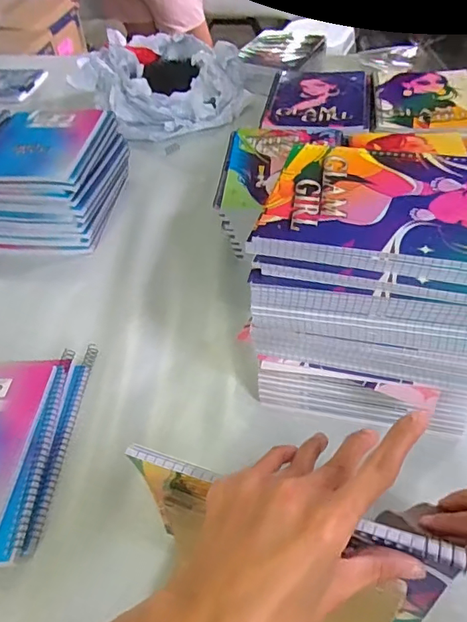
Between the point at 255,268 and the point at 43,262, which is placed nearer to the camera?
the point at 255,268

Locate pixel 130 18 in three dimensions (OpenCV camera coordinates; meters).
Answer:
(-0.487, -1.382, 2.305)

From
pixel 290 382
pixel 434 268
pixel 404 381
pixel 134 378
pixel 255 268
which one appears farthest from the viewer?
pixel 134 378

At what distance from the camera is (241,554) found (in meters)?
0.227

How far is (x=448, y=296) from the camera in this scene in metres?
0.346

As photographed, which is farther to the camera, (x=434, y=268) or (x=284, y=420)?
(x=284, y=420)

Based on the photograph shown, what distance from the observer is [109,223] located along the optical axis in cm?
75.9

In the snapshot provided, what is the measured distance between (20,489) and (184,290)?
0.919ft

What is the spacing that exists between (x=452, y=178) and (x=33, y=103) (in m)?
1.064

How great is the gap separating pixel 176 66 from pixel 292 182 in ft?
2.422

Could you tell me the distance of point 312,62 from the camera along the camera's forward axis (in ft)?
3.491

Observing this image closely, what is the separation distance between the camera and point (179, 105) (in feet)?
3.004

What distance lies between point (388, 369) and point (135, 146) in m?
0.659

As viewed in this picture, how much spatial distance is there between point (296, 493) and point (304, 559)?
0.029 m

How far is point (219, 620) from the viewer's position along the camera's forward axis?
21.7 cm

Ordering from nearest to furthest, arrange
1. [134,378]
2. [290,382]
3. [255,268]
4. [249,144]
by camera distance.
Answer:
1. [255,268]
2. [290,382]
3. [134,378]
4. [249,144]

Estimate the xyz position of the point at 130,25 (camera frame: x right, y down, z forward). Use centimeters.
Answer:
(-49.1, -136.0, 232.5)

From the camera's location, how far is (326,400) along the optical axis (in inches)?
19.02

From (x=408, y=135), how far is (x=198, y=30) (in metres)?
2.095

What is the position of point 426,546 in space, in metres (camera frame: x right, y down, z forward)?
(0.110, 0.134, 0.278)

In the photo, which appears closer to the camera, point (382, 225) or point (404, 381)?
point (382, 225)

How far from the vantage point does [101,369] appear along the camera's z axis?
552 mm

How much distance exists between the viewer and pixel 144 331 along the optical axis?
586mm
